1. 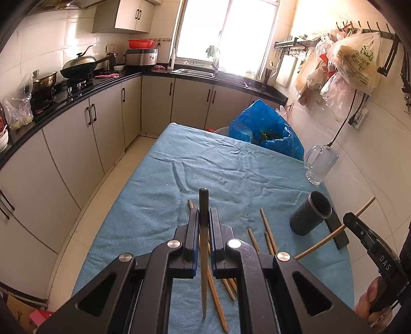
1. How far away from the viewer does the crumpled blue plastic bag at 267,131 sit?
It's 863 millimeters away.
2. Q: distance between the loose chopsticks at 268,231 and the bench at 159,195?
273 millimeters or so.
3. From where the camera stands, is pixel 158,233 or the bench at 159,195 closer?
Pretty sure it's pixel 158,233.
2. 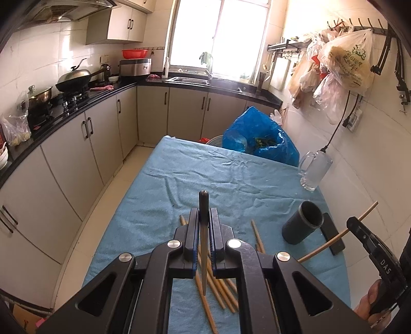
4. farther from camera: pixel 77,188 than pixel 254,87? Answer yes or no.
No.
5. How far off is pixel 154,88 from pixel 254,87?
roughly 1193 millimeters
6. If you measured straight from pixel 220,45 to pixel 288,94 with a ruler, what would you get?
I get 1082 millimeters.
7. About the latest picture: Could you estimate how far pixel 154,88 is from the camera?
Looks like 1338 millimeters.
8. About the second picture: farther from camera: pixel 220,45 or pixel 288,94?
Pixel 220,45 is more distant.
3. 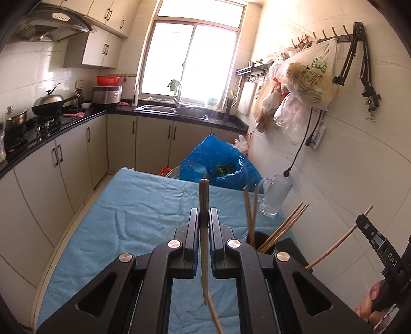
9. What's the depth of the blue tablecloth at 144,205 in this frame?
The camera is 478 millimeters from the blue tablecloth at 144,205.
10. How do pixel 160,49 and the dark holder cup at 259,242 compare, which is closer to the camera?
The dark holder cup at 259,242, by the look of it.
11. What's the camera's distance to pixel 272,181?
The depth is 538 millimeters.
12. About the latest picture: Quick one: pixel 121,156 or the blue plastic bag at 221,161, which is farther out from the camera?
I'd go with pixel 121,156.
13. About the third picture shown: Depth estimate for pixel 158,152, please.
I'd say 1567 millimeters.
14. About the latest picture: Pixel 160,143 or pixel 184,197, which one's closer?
Pixel 184,197, by the look of it.
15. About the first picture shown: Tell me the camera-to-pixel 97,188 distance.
Somewhere near 1083 millimeters.
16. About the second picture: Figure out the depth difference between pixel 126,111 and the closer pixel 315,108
Pixel 126,111 is 517 millimeters farther back.
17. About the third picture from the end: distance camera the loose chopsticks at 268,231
Estimated at 338 millimeters.
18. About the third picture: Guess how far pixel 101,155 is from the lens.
Close to 1401 millimeters.
